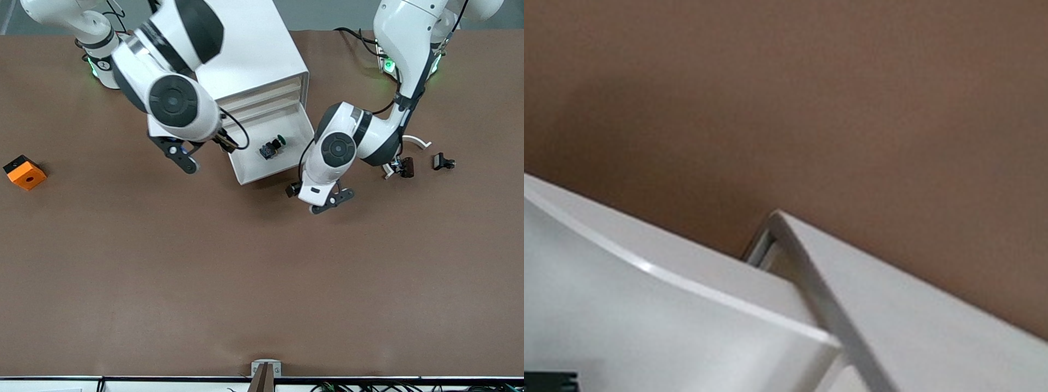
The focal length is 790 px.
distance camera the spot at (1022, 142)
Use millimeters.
512 mm
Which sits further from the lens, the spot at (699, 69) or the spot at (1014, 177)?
the spot at (1014, 177)
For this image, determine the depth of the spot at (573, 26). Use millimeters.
418 mm
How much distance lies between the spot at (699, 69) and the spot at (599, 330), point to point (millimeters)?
152 mm
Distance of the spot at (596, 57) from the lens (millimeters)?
427 mm
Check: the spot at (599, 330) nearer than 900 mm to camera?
yes
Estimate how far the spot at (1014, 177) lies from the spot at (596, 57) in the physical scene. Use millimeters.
278 mm
